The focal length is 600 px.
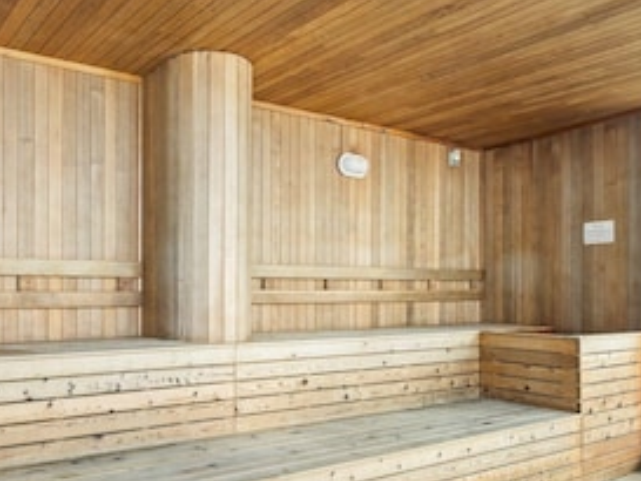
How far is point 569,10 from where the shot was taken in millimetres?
3473

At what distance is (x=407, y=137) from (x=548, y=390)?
2488 millimetres

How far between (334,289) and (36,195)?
2.60 meters

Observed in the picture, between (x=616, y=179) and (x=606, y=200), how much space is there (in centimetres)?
17

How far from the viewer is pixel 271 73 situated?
13.6 ft

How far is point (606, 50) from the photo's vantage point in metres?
4.09

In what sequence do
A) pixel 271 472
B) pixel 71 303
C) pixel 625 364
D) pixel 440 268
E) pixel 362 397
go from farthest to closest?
pixel 440 268, pixel 625 364, pixel 362 397, pixel 71 303, pixel 271 472

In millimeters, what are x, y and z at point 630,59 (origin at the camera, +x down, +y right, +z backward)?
(-1055, 1759, -4276)

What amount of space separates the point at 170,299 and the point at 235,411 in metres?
0.80

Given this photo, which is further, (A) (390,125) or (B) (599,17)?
(A) (390,125)

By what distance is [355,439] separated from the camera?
134 inches

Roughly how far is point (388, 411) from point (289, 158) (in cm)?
210

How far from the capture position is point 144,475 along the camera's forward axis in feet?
8.08

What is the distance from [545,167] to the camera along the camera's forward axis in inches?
238

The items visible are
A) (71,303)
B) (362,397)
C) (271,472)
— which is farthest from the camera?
(362,397)

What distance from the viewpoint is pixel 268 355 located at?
11.8 ft

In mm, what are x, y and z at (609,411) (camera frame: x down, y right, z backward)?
(1248, 1945, -4758)

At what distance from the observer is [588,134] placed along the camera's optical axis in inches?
227

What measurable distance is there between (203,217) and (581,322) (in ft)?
11.8

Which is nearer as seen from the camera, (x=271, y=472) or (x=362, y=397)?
(x=271, y=472)

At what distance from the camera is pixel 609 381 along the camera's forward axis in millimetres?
4790

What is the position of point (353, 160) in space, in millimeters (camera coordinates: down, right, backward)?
(-646, 198, -5293)

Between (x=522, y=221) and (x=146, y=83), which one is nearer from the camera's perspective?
(x=146, y=83)
